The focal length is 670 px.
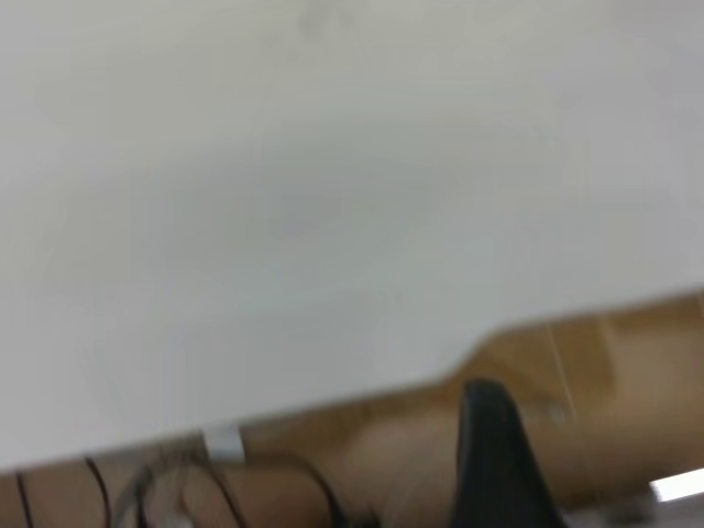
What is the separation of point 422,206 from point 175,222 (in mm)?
169

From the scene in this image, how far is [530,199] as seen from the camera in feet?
1.528

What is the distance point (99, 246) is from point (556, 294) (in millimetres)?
307

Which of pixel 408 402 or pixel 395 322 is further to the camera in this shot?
pixel 408 402

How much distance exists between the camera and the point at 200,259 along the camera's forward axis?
0.455 m

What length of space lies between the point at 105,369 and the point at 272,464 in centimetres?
73.1

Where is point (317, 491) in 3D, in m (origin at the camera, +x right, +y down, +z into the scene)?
(-0.070, 0.363, 1.119)

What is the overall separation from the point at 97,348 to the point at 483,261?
0.856 feet

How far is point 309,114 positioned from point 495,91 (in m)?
0.133

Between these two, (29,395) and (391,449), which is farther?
(391,449)

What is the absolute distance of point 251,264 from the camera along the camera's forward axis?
45.4cm

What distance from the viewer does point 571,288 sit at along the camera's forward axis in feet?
1.484

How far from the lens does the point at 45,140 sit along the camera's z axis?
1.542ft

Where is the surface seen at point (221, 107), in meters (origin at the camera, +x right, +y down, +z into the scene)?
(-0.097, -0.116, 0.478)

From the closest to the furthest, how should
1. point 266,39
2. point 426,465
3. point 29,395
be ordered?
point 29,395, point 266,39, point 426,465

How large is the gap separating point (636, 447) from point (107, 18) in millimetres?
1023

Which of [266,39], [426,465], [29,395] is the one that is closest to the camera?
[29,395]

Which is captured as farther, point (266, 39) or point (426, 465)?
point (426, 465)

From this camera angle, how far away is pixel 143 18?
490 millimetres

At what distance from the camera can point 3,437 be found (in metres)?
0.428

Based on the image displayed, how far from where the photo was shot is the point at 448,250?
0.458m

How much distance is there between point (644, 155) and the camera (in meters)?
0.473

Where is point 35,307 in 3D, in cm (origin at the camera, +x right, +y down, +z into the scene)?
(-21.2, 2.3, 44.6)
